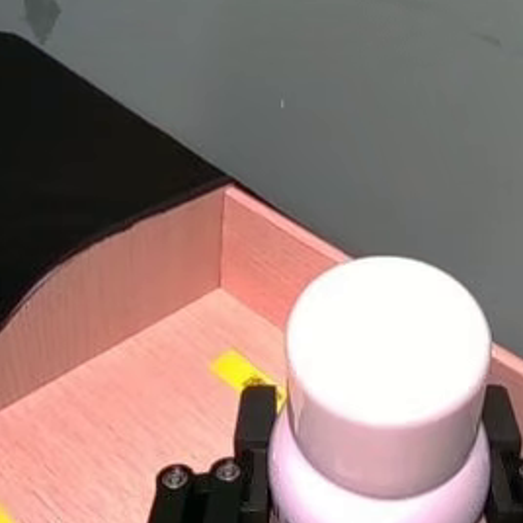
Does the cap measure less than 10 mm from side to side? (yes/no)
no
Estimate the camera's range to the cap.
123 mm
